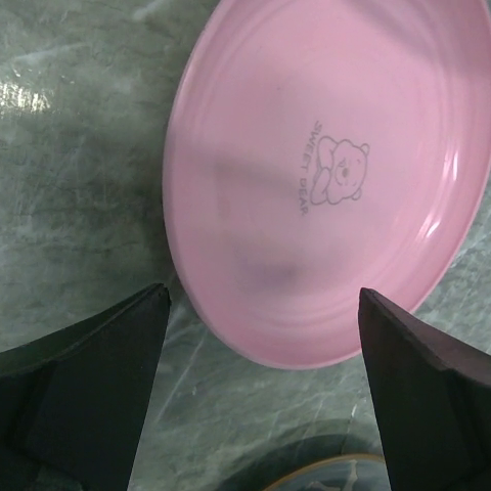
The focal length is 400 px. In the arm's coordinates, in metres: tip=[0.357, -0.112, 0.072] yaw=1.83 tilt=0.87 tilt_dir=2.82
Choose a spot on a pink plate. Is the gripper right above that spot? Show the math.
Pink plate: pixel (331, 174)
Where the gripper would land: (225, 276)
Error right in the picture ≈ 0.059 m
Error up in the picture ≈ 0.044 m
Picture right, in the arm's axes = (cos(yaw), sin(yaw)) = (cos(1.83), sin(1.83)) = (-0.256, 0.967)
Picture up, in the arm's axes = (-sin(yaw), cos(yaw)) = (-0.967, -0.256)
Move = error right × picture right + error up × picture up = 0.059 × (-0.256, 0.967) + 0.044 × (-0.967, -0.256) = (-0.058, 0.046) m
New position = tip + move = (0.357, -0.112) + (-0.058, 0.046) = (0.299, -0.066) m
Length of the move = √((-0.058)² + 0.046²) = 0.074 m
Lined up (within 0.02 m)? 0.074 ≥ 0.02, so no
